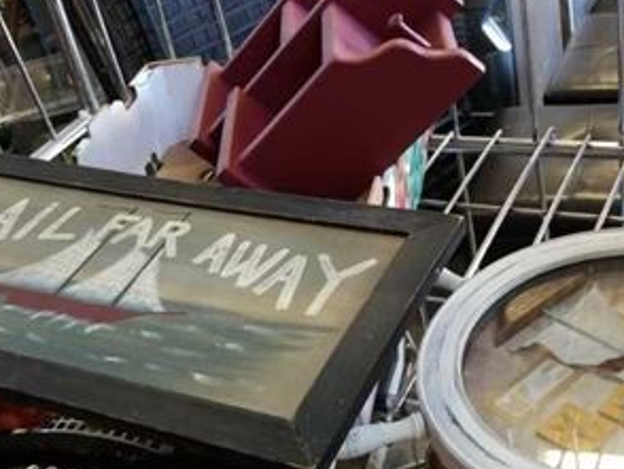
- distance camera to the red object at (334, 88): 131.0cm
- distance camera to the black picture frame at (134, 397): 107.3cm
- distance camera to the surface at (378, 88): 131.0cm
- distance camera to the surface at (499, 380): 124.4cm
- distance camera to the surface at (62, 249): 123.9cm
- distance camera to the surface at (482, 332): 129.2cm
